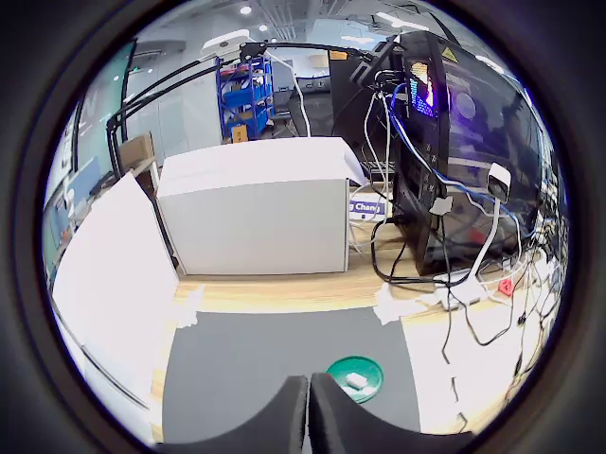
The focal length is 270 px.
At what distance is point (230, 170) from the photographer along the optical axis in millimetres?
411

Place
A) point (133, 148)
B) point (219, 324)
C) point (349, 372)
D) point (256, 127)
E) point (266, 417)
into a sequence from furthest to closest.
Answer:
1. point (256, 127)
2. point (133, 148)
3. point (219, 324)
4. point (349, 372)
5. point (266, 417)

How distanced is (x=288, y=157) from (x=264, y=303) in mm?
251

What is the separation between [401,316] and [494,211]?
0.262 m

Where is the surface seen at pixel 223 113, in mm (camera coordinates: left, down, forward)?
(1295, -1930, 3622)

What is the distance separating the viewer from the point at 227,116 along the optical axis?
12.030 ft

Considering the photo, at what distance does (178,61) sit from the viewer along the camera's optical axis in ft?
9.250

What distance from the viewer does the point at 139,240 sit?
37.0 centimetres

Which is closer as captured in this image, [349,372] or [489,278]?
[349,372]

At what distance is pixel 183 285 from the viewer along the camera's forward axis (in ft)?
1.648

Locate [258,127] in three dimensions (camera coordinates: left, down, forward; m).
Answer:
(0.712, -1.638, 3.742)

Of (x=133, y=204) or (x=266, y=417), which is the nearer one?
(x=266, y=417)

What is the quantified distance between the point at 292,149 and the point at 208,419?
0.454 metres

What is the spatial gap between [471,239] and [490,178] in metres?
0.178

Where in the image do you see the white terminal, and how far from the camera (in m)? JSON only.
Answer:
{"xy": [356, 382], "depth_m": 0.295}

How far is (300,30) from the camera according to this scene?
11.561ft

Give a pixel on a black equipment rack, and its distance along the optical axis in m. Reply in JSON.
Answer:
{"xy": [454, 142], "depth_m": 0.318}

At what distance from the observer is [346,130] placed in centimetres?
49.9

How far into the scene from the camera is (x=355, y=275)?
498mm
